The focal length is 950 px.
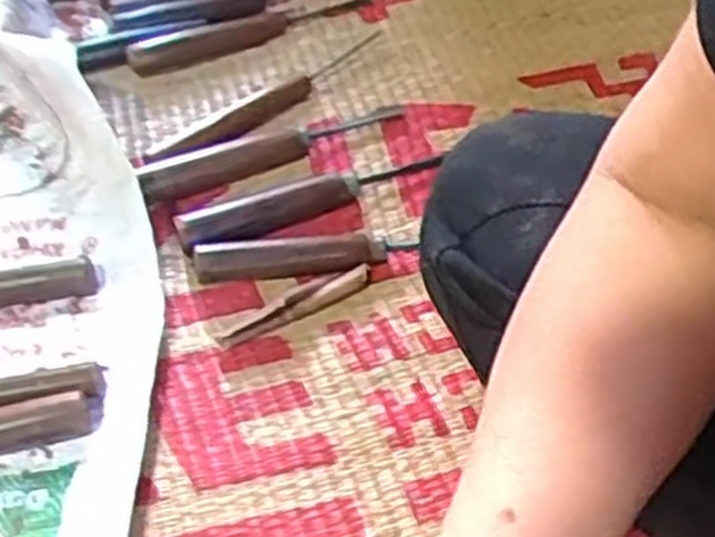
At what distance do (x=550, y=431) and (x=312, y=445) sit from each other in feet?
0.586

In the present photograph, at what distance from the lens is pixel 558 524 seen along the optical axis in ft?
0.994

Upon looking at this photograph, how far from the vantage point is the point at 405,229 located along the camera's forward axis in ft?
1.816

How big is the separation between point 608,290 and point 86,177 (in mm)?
339

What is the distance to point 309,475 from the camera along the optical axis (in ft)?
1.486

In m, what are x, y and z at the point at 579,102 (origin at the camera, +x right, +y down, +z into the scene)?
(0.145, -0.108, 0.625)

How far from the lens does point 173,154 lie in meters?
0.565

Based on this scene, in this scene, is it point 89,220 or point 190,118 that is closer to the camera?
point 89,220

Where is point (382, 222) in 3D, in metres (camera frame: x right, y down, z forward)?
(0.015, -0.026, 0.555)

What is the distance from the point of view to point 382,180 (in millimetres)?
564

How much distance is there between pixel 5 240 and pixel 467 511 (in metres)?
0.334

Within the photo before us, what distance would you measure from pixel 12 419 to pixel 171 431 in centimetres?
7.4

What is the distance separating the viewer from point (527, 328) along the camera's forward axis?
34.0 cm

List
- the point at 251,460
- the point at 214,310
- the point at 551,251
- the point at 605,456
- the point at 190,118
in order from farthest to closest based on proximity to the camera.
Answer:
the point at 190,118 → the point at 214,310 → the point at 251,460 → the point at 551,251 → the point at 605,456

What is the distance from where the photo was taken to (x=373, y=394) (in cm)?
48.2

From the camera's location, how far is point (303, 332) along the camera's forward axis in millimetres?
503

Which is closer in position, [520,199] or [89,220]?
[520,199]

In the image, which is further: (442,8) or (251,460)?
(442,8)

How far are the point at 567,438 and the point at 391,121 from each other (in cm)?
33.3

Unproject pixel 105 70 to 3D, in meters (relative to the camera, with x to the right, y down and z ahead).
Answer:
(-0.161, -0.126, 0.608)

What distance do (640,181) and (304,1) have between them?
39.9 centimetres

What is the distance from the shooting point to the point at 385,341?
501 millimetres

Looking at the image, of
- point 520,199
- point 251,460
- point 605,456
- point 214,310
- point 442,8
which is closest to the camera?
point 605,456
